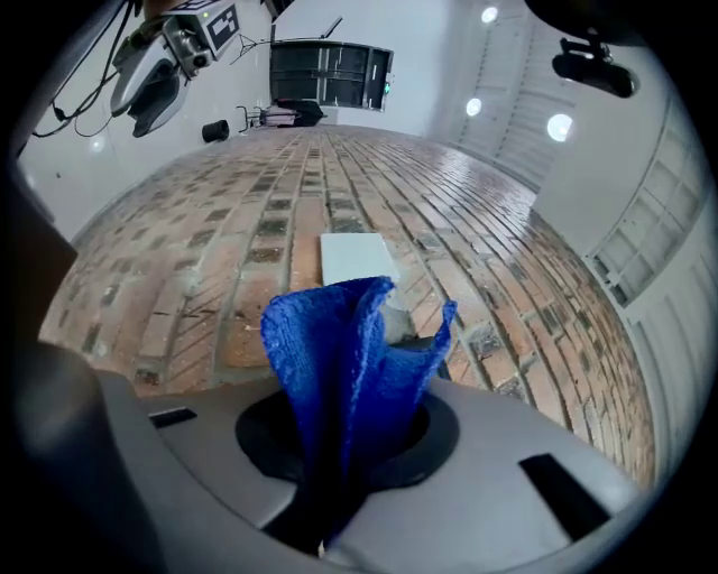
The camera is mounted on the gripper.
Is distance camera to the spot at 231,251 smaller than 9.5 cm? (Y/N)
N

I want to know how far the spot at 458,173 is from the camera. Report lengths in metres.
0.72 m

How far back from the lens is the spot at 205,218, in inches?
10 in

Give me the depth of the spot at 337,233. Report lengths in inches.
10 in

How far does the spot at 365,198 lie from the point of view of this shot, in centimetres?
34 cm

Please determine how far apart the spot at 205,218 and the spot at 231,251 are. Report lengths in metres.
0.15 m

